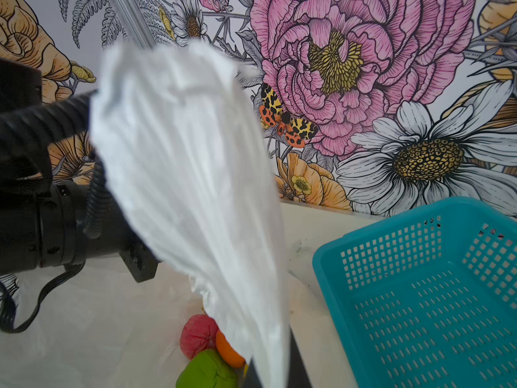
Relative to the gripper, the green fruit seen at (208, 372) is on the left.
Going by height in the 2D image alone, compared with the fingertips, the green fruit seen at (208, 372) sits lower.
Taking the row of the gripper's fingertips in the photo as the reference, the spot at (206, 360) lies below it.
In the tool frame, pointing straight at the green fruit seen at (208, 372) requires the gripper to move down.
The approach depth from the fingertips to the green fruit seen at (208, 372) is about 4.6 in.
